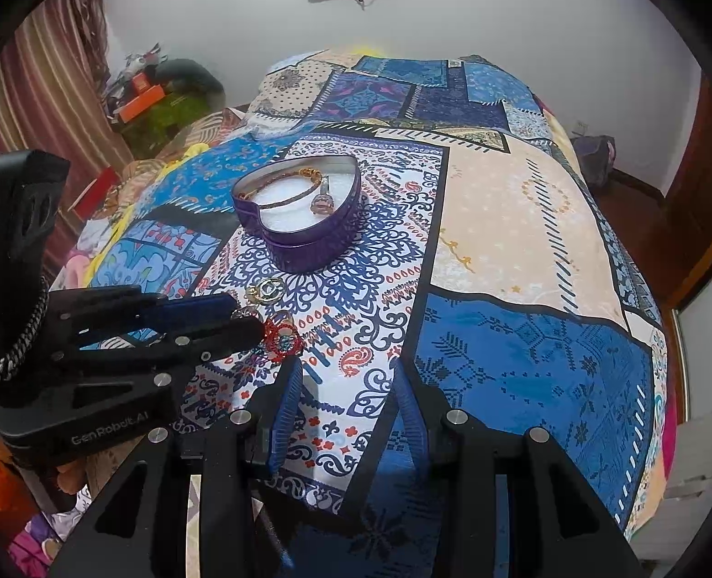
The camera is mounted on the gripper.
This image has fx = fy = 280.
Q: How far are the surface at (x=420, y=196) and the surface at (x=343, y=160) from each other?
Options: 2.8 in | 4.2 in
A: 2.8 in
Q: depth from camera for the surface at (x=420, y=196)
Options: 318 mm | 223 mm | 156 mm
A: 223 mm
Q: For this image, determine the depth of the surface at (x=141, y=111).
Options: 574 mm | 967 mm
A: 967 mm
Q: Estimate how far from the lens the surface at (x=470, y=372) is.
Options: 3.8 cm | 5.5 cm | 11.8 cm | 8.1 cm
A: 11.8 cm
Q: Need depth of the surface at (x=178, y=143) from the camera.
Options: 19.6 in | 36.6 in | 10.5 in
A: 36.6 in
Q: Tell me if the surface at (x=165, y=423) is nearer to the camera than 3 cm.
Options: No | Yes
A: No
